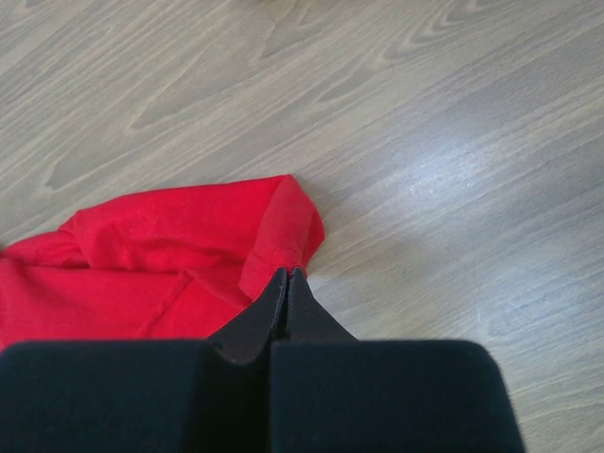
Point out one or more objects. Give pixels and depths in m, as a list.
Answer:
- worktop (425,113): 0.271 m

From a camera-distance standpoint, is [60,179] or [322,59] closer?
[322,59]

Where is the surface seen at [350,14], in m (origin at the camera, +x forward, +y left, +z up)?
(0.285, -0.036, 0.166)

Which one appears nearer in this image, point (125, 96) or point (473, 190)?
point (473, 190)

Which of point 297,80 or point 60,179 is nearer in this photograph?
point 297,80

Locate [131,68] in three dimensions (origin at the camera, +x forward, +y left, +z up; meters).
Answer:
(0.332, 0.157, 0.145)

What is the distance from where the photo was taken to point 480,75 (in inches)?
10.33

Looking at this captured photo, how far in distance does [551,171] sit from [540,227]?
3.9cm

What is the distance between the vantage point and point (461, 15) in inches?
10.46

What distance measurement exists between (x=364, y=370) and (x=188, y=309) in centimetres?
29.1

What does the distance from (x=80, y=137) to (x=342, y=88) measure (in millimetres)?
248

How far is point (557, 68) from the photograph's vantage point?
0.251m

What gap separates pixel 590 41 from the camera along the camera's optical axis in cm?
24.6

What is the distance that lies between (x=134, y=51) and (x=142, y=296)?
219mm

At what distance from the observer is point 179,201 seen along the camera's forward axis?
0.972ft

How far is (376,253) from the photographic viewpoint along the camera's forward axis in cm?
28.0

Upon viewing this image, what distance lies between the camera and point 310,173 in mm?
292

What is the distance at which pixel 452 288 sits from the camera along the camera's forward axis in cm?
26.7
